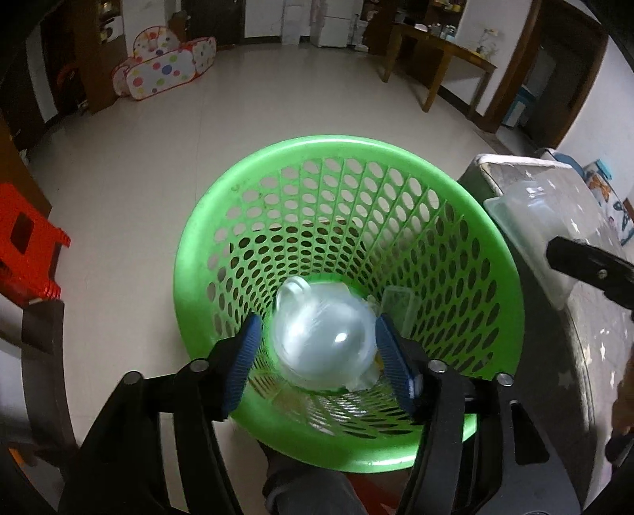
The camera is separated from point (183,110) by 1.435 m.
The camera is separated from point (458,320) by 0.216 m.
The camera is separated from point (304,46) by 2.830 m.
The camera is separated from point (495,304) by 0.173 m.
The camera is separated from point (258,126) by 1.355 m.
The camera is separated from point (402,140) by 1.476 m.
